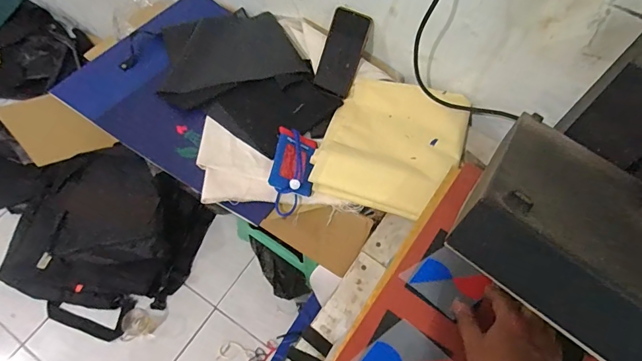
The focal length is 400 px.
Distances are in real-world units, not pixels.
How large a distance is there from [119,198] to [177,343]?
475 mm

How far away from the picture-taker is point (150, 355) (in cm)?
115.0

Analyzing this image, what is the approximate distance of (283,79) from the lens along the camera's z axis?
82.6cm

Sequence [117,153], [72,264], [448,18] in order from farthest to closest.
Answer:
[117,153], [72,264], [448,18]

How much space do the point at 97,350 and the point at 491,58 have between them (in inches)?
49.15

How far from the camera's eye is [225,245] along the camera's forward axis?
50.25 inches

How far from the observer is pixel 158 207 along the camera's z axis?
122.8cm

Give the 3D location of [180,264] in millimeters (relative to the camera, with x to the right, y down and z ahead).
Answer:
(-451, 269, 1293)

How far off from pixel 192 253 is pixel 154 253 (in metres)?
0.149

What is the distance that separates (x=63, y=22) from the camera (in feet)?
5.371

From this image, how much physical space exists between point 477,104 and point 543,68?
14.7 cm

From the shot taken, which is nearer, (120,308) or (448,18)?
(448,18)

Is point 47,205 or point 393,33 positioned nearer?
point 393,33

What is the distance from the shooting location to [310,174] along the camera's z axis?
0.687m

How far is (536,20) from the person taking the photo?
59.2 centimetres

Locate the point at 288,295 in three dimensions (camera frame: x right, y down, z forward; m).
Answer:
(-0.096, 0.345, 1.201)

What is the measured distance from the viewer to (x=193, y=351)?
3.826 ft

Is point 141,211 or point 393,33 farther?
point 141,211

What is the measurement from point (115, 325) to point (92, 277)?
161 mm

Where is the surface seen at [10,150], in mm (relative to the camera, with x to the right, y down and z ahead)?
(-1036, -99, 1345)

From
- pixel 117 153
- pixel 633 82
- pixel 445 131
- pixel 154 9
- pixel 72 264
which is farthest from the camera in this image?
pixel 117 153

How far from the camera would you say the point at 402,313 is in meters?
0.495

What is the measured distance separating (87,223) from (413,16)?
42.44 inches
